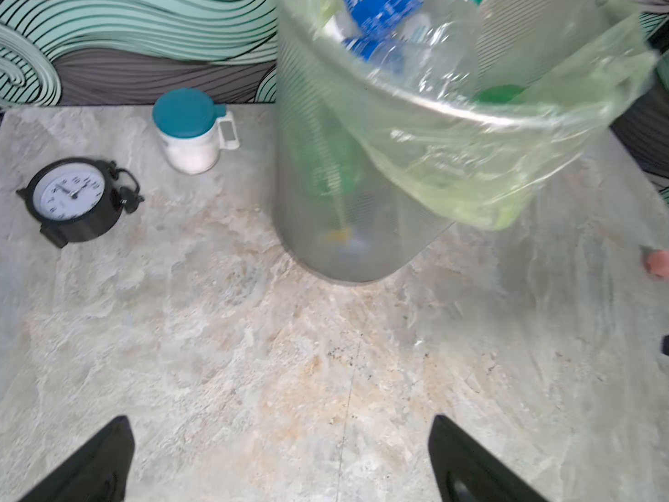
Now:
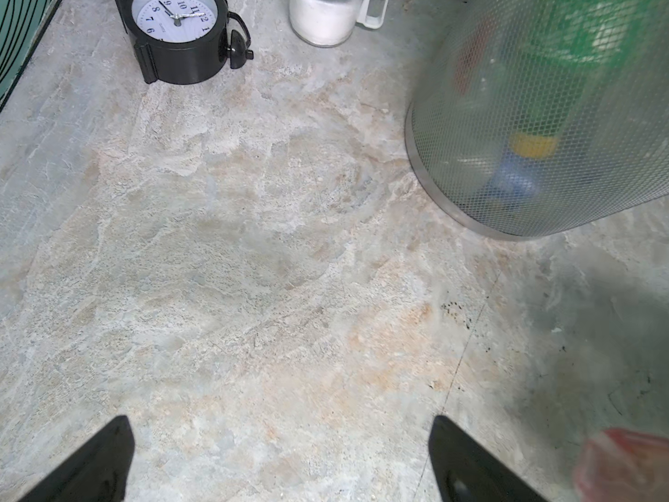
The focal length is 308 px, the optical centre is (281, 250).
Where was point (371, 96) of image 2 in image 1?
[244, 201]
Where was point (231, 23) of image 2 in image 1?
[121, 178]
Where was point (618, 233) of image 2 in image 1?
[450, 249]
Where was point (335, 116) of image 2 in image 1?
[218, 227]
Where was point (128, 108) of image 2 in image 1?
[46, 275]
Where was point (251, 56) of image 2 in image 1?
[142, 199]
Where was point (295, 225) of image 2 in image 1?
[201, 327]
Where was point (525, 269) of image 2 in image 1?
[386, 302]
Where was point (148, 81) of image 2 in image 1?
[59, 246]
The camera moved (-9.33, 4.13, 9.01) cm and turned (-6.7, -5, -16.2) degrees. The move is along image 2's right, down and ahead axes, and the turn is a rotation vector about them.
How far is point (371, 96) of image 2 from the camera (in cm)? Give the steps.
Same point in image 1: (244, 201)
Lens distortion: small, but non-square pixels can throw off triangulation
Estimated depth ≈ 36.4 cm
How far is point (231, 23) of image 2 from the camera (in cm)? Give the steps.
Same point in image 1: (121, 178)
Lens distortion: small, but non-square pixels can throw off triangulation
Estimated depth ≈ 37.1 cm
